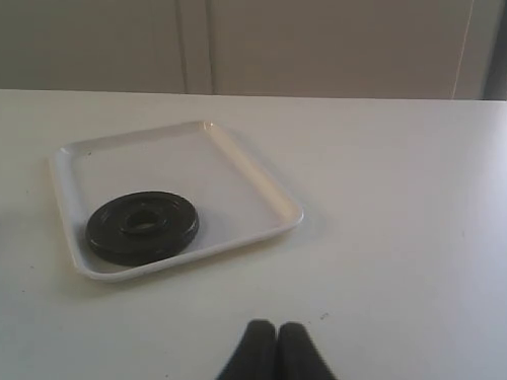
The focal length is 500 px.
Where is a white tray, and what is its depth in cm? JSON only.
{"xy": [193, 161], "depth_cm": 55.1}
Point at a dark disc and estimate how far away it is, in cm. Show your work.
Pixel: (141, 228)
Edge pixels: (87, 241), (197, 214)
Apparent size = √((197 − 87)² + (241 − 214)²) = 113 px
Actual size ≈ 9.2 cm
Depth = focal length × actual size / apparent size = 500 × 9.2 / 113 = 40.7 cm
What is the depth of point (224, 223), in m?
0.45
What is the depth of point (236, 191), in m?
0.50
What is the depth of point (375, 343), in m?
0.33
